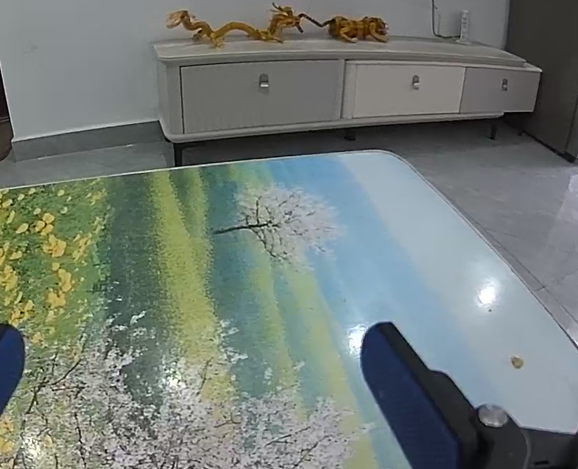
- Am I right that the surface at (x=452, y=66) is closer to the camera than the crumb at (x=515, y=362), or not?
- No.
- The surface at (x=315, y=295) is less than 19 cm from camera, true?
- No.
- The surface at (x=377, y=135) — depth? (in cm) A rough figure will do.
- 179 cm.
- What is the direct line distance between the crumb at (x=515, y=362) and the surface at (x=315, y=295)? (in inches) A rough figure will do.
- 6 in.
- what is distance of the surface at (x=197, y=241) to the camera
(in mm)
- 365 mm.
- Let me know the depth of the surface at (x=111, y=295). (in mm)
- 299 mm.
